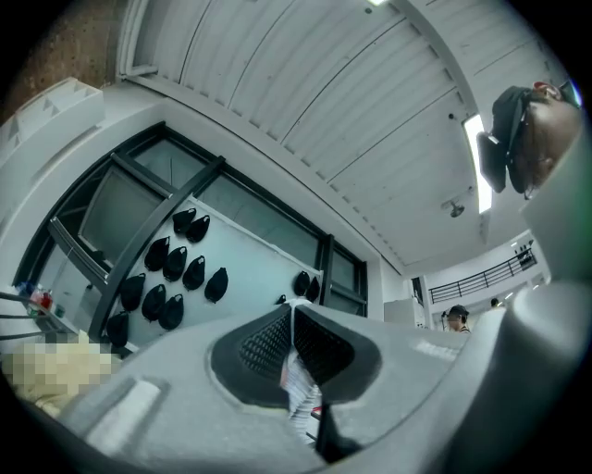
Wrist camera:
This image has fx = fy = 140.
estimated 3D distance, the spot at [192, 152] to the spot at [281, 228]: 142.8 cm
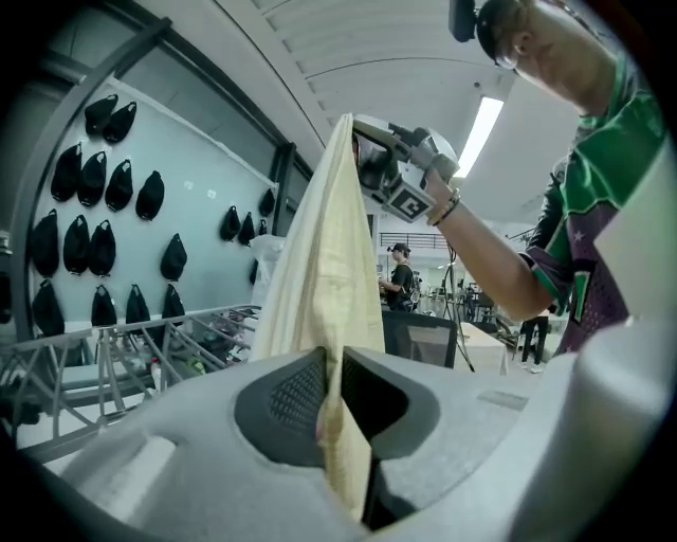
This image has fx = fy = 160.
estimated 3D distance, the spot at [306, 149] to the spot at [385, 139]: 199.6 cm
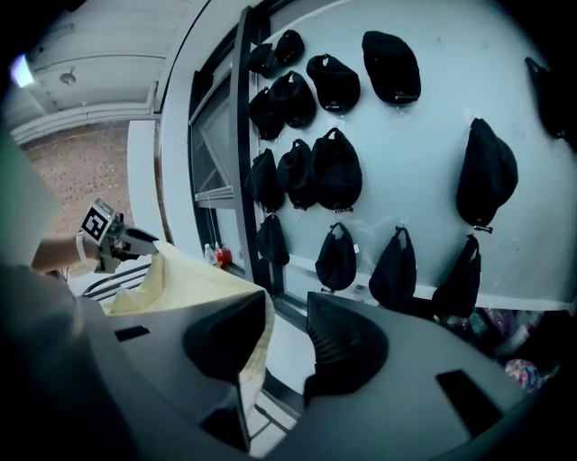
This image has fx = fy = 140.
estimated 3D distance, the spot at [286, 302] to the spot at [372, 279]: 59.5 cm
